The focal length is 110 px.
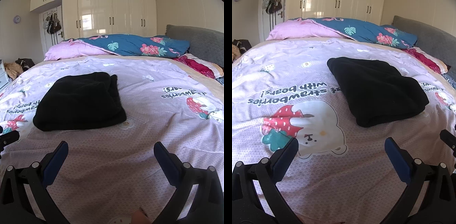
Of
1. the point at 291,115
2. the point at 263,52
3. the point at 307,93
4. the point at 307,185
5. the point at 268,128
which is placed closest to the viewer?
the point at 307,185

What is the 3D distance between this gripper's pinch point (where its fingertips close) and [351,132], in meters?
0.051

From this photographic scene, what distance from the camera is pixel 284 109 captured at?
7.86 inches

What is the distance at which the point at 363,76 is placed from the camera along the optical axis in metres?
0.209

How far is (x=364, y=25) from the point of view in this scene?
0.782 m

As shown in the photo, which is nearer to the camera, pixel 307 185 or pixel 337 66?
pixel 307 185

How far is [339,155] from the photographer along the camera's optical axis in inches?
5.49

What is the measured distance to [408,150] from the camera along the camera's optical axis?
0.146 m

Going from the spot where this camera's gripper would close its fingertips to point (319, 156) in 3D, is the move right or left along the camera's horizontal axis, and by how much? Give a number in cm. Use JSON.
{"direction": "left", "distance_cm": 3.0}

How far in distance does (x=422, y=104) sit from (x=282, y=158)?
0.274m

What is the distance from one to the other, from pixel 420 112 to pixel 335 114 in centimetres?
21.0

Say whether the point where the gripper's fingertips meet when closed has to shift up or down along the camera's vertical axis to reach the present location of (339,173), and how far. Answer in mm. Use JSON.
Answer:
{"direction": "down", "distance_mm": 48}

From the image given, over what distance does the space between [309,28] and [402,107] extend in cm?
113.6

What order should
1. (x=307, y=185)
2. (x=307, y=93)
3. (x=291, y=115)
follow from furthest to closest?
(x=307, y=93) > (x=291, y=115) > (x=307, y=185)

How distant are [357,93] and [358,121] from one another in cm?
4.9

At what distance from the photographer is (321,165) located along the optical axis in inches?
5.00

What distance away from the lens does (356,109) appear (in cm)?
17.6

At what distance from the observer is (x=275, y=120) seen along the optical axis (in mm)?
176

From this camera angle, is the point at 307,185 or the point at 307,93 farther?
the point at 307,93

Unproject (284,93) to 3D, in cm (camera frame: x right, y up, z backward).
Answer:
(-14.8, 4.5, -23.1)

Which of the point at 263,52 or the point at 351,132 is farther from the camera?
the point at 263,52

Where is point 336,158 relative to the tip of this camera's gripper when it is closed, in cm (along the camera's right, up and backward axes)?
(-0.6, -3.2, -0.5)

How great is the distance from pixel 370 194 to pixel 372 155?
2.30 inches

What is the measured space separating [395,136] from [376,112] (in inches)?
2.37

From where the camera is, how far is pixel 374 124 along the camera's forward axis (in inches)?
7.41

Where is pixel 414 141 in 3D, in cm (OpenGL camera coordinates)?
(12.8, -5.5, -15.8)

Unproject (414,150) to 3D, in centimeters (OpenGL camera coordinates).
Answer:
(12.3, -6.8, -14.6)
